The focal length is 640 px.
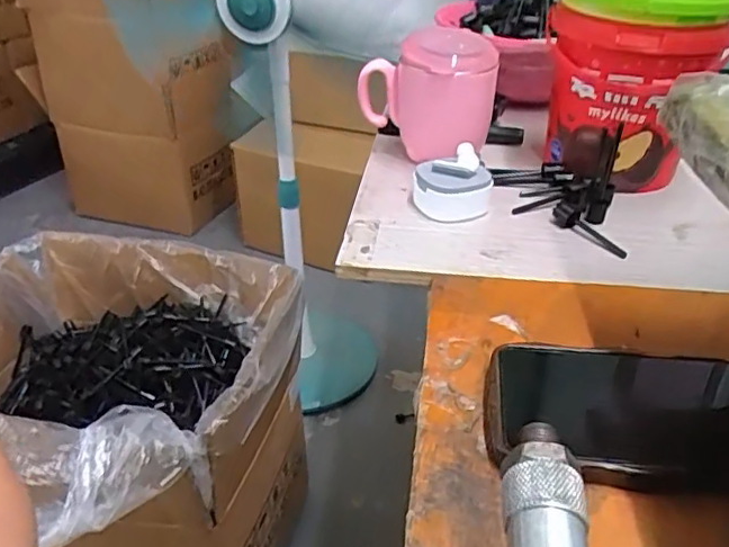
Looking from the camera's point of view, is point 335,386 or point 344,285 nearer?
point 335,386

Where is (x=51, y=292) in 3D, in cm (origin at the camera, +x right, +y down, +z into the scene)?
(-49.3, 3.0, 101.6)

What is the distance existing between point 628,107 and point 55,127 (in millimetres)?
1837

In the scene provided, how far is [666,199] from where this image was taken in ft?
1.64

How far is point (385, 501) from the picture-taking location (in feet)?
3.54

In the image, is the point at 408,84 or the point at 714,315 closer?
the point at 714,315

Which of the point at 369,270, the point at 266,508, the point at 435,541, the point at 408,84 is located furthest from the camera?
the point at 266,508

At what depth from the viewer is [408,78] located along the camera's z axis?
51.3 centimetres

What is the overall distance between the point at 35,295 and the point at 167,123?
0.90 meters

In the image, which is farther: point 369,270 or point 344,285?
point 344,285

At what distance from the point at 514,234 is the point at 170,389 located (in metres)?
0.56

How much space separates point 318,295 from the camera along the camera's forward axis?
167.1cm

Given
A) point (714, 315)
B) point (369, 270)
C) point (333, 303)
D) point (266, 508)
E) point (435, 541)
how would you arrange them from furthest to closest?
1. point (333, 303)
2. point (266, 508)
3. point (369, 270)
4. point (714, 315)
5. point (435, 541)

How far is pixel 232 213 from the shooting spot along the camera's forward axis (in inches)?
75.80

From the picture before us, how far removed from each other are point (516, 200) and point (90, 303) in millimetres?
790

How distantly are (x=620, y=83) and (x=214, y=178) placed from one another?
1.63 meters

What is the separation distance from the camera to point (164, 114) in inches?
68.19

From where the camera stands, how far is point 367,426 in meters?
1.26

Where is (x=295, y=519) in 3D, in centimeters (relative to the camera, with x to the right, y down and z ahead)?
(-11.4, 40.5, 104.0)

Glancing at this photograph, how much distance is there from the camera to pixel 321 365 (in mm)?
1340

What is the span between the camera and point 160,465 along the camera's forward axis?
1.977 feet

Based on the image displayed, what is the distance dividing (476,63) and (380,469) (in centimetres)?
83.0

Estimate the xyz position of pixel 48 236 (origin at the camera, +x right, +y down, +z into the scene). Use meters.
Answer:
(-0.480, -0.055, 0.986)
